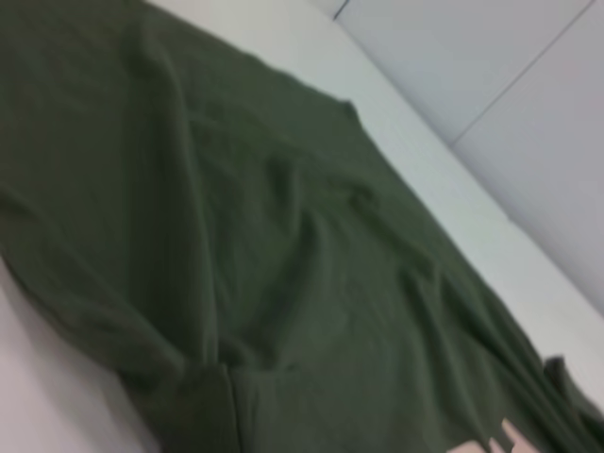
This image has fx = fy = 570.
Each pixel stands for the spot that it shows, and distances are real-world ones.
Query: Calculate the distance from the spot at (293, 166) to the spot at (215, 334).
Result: 23.0 centimeters
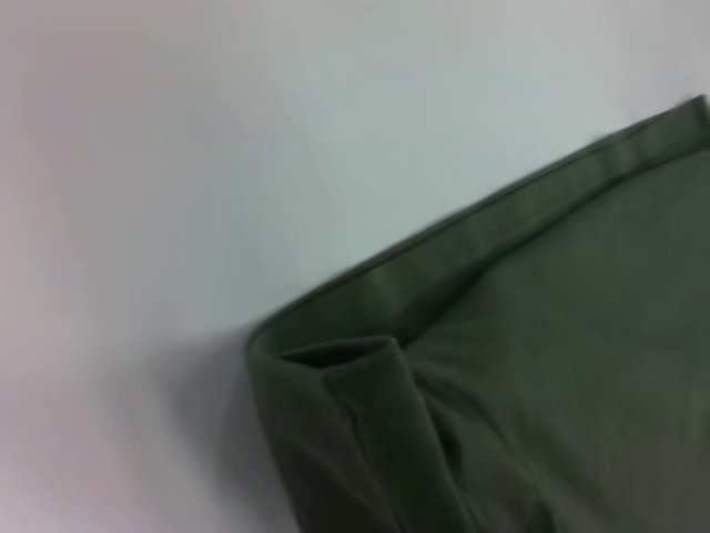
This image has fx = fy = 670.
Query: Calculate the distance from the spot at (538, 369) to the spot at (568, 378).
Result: 1.8 centimeters
